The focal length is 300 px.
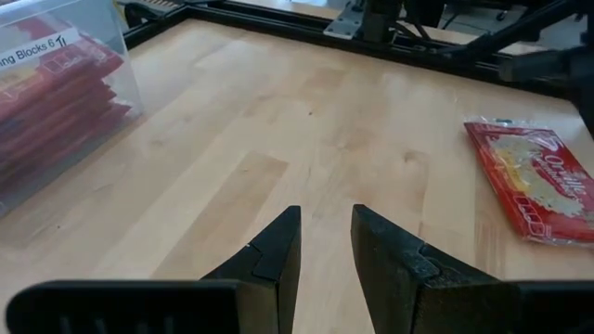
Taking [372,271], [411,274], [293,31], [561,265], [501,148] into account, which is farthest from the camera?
[293,31]

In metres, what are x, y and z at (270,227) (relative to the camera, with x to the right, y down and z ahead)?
(-0.008, 0.016, 0.085)

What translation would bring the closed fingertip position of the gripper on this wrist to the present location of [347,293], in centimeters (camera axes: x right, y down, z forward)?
(2.7, 7.6, 12.1)

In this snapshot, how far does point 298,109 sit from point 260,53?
172 mm

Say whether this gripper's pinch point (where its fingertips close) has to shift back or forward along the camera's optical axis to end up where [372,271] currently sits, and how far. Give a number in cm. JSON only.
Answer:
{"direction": "back", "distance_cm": 2.7}

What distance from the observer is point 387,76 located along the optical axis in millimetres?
460

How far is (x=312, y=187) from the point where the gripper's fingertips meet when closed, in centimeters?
19.4

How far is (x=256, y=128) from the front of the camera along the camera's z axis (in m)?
0.366

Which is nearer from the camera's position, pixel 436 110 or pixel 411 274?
pixel 411 274

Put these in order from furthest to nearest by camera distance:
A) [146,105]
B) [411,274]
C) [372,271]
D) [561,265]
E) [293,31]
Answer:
[293,31], [146,105], [561,265], [372,271], [411,274]

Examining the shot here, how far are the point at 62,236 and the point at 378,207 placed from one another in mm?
284

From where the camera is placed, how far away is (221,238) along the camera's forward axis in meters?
0.261

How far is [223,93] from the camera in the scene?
0.418 metres

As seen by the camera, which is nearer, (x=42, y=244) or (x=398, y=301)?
(x=398, y=301)

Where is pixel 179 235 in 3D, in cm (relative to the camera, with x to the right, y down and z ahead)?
(-10.5, 5.7, 26.2)

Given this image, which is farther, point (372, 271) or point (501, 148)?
point (501, 148)

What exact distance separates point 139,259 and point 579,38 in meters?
0.416

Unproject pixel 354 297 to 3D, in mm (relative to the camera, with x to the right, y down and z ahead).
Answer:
(42, 98, 229)

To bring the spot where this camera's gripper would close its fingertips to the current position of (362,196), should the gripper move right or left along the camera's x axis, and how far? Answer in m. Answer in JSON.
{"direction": "right", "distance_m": 0.052}

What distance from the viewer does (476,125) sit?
36.7 centimetres

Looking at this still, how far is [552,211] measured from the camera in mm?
278

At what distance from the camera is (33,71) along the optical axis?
0.249 m

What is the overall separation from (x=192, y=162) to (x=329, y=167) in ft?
0.485

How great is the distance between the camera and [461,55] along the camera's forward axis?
457 mm

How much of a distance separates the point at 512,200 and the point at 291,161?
0.722 ft

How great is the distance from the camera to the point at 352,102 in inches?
16.13

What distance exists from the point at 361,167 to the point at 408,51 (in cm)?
26.9
